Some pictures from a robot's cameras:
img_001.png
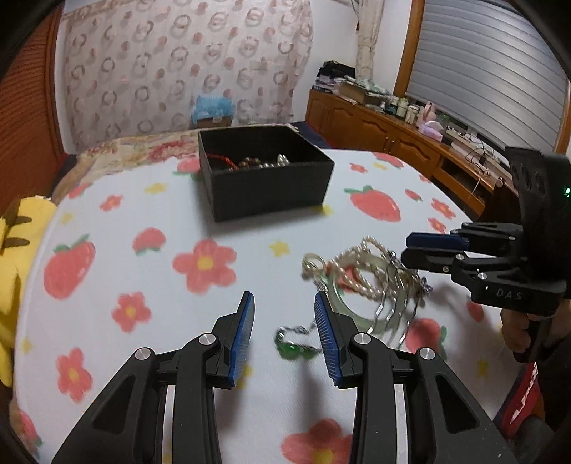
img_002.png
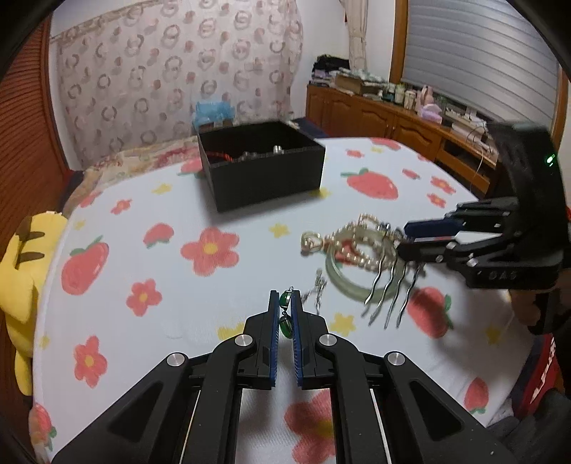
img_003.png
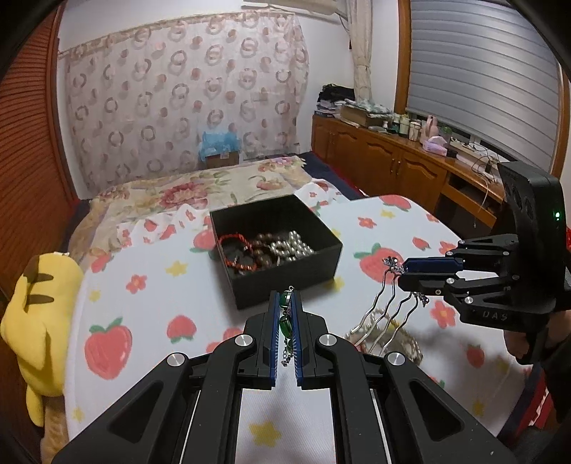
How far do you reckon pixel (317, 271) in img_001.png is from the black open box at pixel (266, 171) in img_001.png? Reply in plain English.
My estimate is 3.9 inches.
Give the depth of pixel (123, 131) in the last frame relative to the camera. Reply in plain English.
That's 52.9 inches.
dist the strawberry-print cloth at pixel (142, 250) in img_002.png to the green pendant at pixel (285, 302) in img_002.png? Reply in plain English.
Approximately 6.3 inches.
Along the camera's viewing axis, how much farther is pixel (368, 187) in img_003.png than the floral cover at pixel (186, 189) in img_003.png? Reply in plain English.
It's 22.4 inches deeper.
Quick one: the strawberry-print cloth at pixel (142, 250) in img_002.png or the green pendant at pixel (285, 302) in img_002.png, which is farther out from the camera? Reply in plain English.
It would be the strawberry-print cloth.
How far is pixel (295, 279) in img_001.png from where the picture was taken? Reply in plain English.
Looks like 7.0 inches.
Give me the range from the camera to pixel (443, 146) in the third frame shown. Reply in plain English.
Depth: 42.6 inches.
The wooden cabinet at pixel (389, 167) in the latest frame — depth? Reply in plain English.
54.9 inches.
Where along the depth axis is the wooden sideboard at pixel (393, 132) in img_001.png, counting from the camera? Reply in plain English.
49.1 inches.
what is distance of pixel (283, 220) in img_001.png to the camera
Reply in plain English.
Roughly 9.0 inches.
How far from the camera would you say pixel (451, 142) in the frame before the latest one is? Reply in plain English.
36.4 inches or so.
